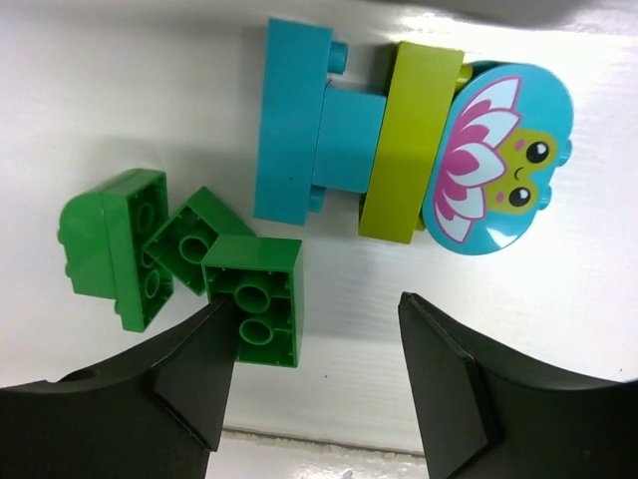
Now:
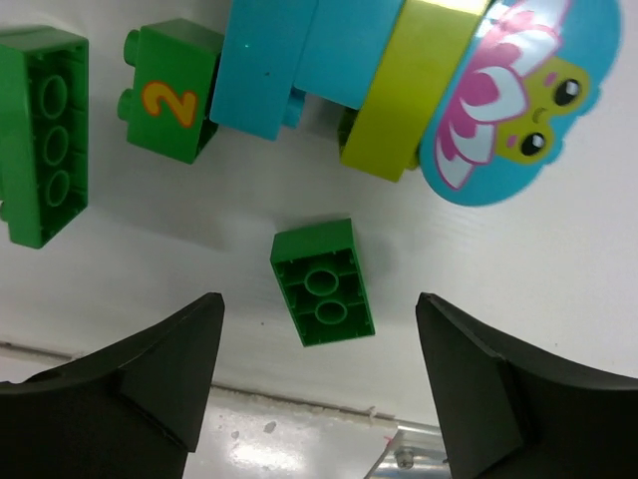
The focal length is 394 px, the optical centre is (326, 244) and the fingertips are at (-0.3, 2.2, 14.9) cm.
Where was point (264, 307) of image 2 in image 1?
[324, 361]
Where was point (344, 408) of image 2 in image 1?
[415, 453]
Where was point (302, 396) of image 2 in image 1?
[373, 443]
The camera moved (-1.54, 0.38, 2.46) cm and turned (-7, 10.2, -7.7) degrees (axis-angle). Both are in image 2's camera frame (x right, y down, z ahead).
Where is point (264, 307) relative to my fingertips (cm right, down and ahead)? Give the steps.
Match in image 1: (324, 361)
Lens distortion: small
Without the rotation = (324, 361) rotated by (7, -10.2, 7.7) degrees = (242, 306)
Parallax in x = 242 − 264 = -22 px
Pixels from centre = 242 − 326 = -84 px
Depth = (focal length × move right − pixels from centre × move ahead) ÷ parallax = (394 × (-1.54) − (-84) × 2.46) ÷ (-22) = (-606.76 − (-206.64)) ÷ (-22) = -400.12 ÷ (-22) = 18.2 cm
Right of the camera = (x − centre x) × depth ÷ focal length = (264 − 326) × 18.2 ÷ 394 = -2.9 cm
Down from the camera = (y − centre y) × depth ÷ focal length = (307 − 244) × 18.2 ÷ 394 = 2.9 cm
Offset = (right, down, depth) − fingertips = (-2.9, 2.9, 18.2) − (-0.3, 2.2, 14.9) = (-2.6, 0.7, 3.3) cm
Between the fingers? no
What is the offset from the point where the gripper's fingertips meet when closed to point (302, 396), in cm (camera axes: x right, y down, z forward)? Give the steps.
Match in image 1: (373, 443)
Lens distortion: small
Without the rotation = (373, 443) rotated by (7, -10.2, 7.7) degrees = (280, 386)
Parallax in x = 280 − 302 = -22 px
Pixels from centre = 280 − 326 = -46 px
Depth = (focal length × move right − pixels from centre × move ahead) ÷ parallax = (394 × (-1.54) − (-46) × 2.46) ÷ (-22) = (-606.76 − (-113.16)) ÷ (-22) = -493.6 ÷ (-22) = 22.4 cm
Right of the camera = (x − centre x) × depth ÷ focal length = (302 − 326) × 22.4 ÷ 394 = -1.4 cm
Down from the camera = (y − centre y) × depth ÷ focal length = (396 − 244) × 22.4 ÷ 394 = 8.6 cm
Offset = (right, down, depth) − fingertips = (-1.4, 8.6, 22.4) − (-0.3, 2.2, 14.9) = (-1.1, 6.4, 7.5) cm
Between the fingers? no
